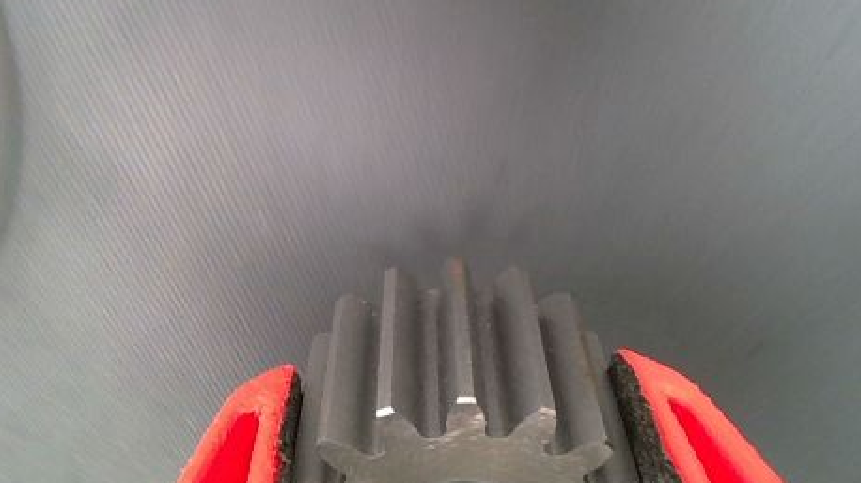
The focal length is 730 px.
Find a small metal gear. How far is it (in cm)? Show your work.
Pixel: (465, 457)
Edges: (297, 435), (623, 435)
Size in pixels = 623 - 297 = 326 px
Physical size ≈ 3.8 cm
Distance from the camera = focal length * physical size / size in pixels = 730 * 3.8 / 326 = 8.5 cm
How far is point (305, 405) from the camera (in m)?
0.088
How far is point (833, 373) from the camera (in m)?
0.138
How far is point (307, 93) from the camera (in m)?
0.112
